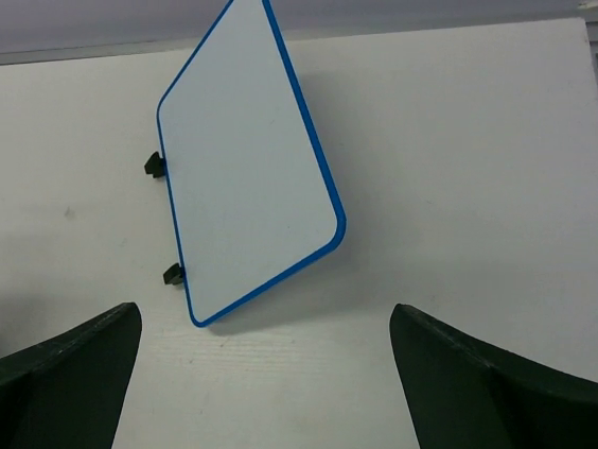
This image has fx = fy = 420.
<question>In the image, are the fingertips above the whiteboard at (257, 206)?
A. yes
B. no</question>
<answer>B</answer>
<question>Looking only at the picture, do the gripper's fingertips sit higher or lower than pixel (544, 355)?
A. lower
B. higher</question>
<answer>B</answer>
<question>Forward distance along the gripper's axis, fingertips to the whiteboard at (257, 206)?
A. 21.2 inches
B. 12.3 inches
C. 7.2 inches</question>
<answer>C</answer>
